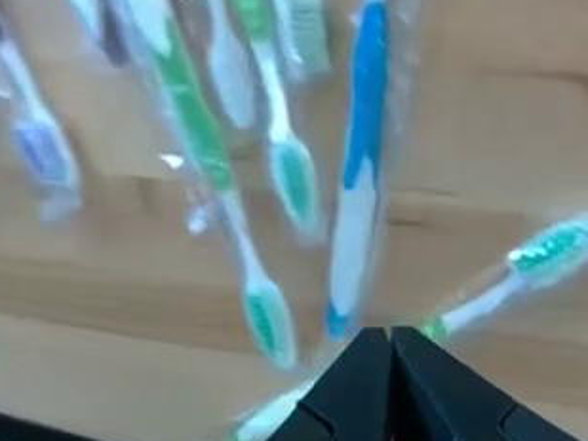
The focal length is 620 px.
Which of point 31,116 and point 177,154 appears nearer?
point 177,154

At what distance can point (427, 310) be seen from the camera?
225mm

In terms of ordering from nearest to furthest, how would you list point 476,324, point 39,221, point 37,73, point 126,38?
point 476,324 < point 126,38 < point 37,73 < point 39,221

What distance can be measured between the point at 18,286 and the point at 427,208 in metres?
0.210

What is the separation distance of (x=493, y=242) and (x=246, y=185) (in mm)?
94

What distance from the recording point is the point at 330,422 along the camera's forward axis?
69mm

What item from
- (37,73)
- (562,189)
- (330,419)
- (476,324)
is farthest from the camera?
(37,73)

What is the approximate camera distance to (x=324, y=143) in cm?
22.0

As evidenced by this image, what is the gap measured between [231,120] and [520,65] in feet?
0.329

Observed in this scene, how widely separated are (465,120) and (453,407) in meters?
0.145

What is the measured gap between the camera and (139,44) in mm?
233

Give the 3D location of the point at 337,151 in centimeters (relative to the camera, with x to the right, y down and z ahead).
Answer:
(1.6, -2.4, 21.9)

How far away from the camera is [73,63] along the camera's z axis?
261mm

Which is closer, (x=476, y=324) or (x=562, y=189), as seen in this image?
(x=562, y=189)

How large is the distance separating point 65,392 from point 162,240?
114 mm

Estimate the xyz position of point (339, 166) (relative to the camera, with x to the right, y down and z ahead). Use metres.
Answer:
(0.017, -0.019, 0.220)

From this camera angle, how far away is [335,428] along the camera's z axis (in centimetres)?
6.8

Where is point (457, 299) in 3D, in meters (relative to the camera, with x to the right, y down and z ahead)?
(0.059, 0.028, 0.218)

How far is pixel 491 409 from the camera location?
0.234 feet

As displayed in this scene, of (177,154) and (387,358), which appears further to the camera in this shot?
(177,154)

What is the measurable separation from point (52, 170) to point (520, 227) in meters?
0.192

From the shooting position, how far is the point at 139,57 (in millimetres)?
244

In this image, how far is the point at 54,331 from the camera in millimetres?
312
